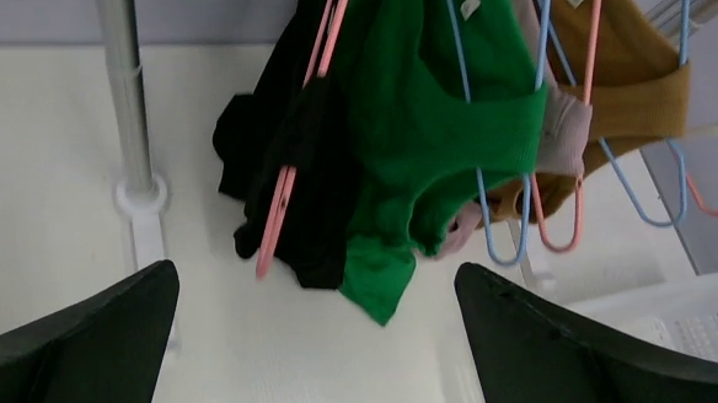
Operator: Along the tool's pointing axis, how far past the tip is the black garment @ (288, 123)? Report lengths in cm.
Robot: 11.9 centimeters.
Operator: Is the black garment on the left or right of the gripper as seen in the photo?
Robot: Left.
Operator: Current distance from fingertips to the ribbed cloth @ (639, 86)? Report lengths in cm.
Robot: 31.9 centimeters.
Operator: How far to the left or right of where the gripper is pointing is the green cloth @ (421, 140)? Report lengths in cm.
Robot: Right: 8.0 centimeters.
Operator: Give the along-axis distance from the fingertip plane to the green cloth @ (421, 140). Report lengths in cm.
Robot: 22.3 centimeters.
